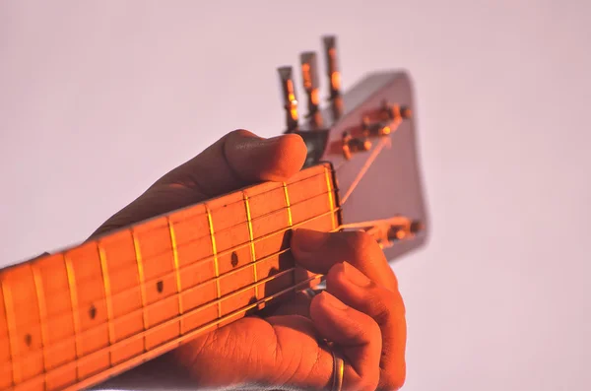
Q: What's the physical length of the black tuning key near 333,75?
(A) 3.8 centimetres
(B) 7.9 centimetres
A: A
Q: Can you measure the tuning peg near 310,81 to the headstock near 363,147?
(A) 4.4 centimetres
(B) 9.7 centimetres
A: A
